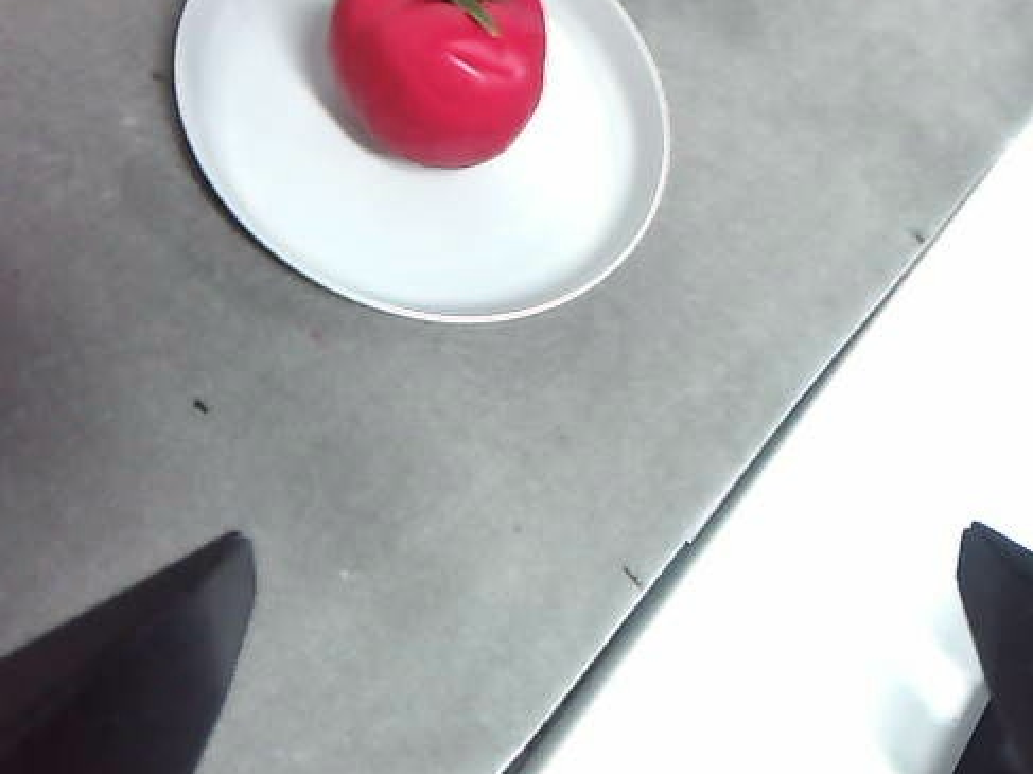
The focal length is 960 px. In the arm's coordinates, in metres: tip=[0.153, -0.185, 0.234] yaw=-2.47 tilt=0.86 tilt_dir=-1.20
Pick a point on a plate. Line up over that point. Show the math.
Plate: at (342, 217)
Spot straight below the gripper: (397, 694)
Error right in the image ~ -0.038 m
Error up in the image ~ 0.160 m
Image right, in the arm's axes = (cos(yaw), sin(yaw)) = (cos(-2.47), sin(-2.47)) = (-0.783, -0.622)
Image up, in the arm's axes = (-sin(yaw), cos(yaw)) = (0.622, -0.783)
Move = error right * image right + error up * image up = -0.038 * (-0.783, -0.622) + 0.160 * (0.622, -0.783) = (0.129, -0.102) m
Goal = tip + move = (0.153, -0.185) + (0.129, -0.102) = (0.282, -0.287) m
Length of the move = sqrt(0.129**2 + (-0.102)**2) = 0.164 m
Already lined up (within 0.02 m)? 0.164 >= 0.02, so no
